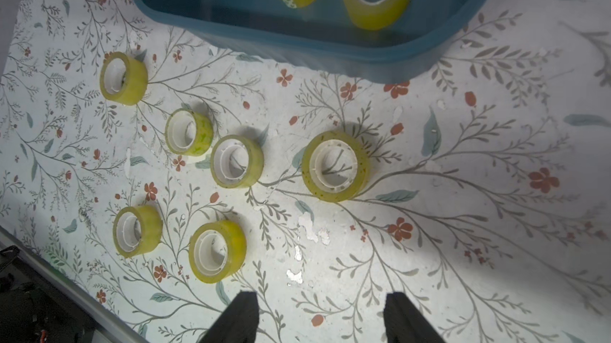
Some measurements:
[INFO] the tape roll at column 123, row 71 width: 5 centimetres
